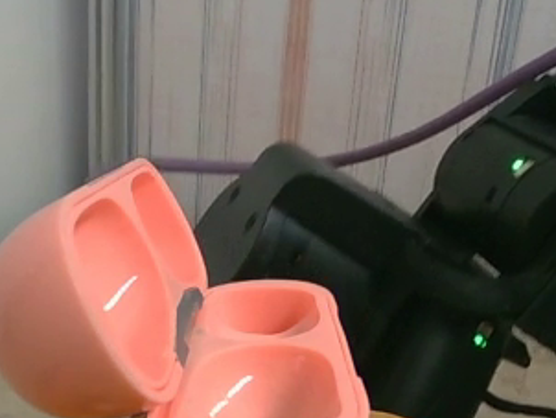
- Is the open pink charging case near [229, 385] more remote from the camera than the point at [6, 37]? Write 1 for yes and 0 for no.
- 0
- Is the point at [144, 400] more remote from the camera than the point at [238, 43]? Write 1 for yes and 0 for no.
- 0
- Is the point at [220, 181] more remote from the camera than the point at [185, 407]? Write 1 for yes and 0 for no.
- 1
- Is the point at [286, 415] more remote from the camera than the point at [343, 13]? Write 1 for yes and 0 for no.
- 0
